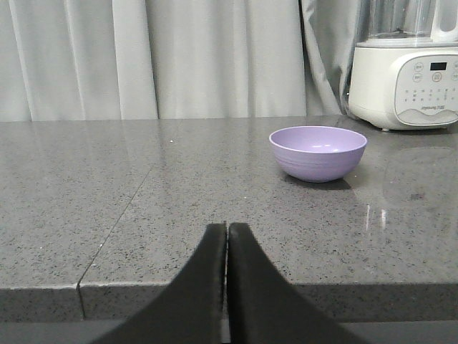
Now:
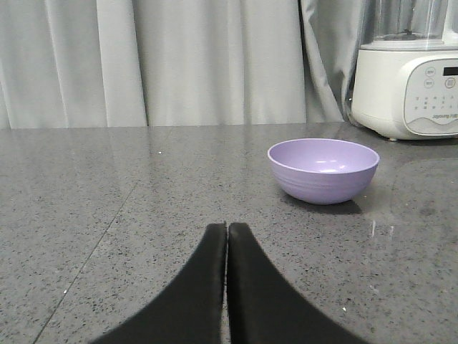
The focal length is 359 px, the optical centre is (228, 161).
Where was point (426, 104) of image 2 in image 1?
[414, 96]
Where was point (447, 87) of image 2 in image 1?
[434, 80]
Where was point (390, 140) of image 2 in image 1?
[383, 130]
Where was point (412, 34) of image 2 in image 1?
[403, 32]
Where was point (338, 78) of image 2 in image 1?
[336, 74]
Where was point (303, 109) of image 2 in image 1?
[304, 103]
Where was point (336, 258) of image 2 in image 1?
[326, 222]
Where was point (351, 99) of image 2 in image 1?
[348, 93]
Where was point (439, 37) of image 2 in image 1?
[428, 35]
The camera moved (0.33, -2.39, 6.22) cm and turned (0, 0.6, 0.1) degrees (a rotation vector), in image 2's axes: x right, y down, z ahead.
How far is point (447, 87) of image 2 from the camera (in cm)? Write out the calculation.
In image 1: (434, 80)
Lens distortion: small
Corrected for the turn = (434, 80) rotated by (0, -0.6, -0.1) degrees = (429, 80)
Shift in x = 429 - 447 = -18 px
Pixels from centre = 429 - 228 = 201 px
Depth = (focal length * move right - pixels from centre * move ahead) / shift = (359 * 0.33 - 201 * 6.22) / (-18) = (118.47 - 1250.22) / (-18) = -1131.75 / (-18) = 62.9 cm
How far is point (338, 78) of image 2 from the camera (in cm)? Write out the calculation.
In image 1: (336, 74)
Lens distortion: small
Corrected for the turn = (336, 74) rotated by (0, -0.6, -0.1) degrees = (332, 74)
Shift in x = 332 - 338 = -6 px, too small to triangulate
Depth by eye ≈ 84.9 cm
